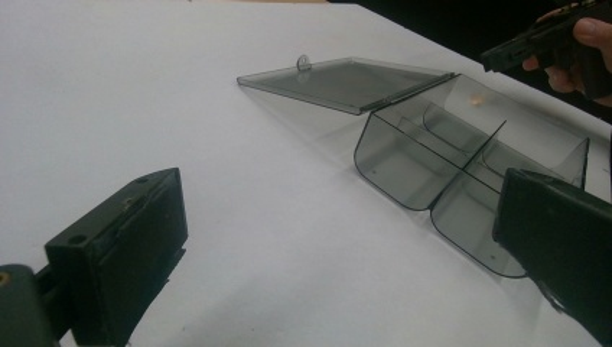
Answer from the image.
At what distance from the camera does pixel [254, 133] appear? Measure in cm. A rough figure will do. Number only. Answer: 23
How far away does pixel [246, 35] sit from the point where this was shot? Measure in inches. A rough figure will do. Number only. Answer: 14
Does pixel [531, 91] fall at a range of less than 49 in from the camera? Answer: Yes
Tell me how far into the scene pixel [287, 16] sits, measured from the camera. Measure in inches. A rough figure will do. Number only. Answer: 18
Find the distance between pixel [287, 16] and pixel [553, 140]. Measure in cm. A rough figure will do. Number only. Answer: 37
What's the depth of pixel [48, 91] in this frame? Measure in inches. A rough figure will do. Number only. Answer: 8
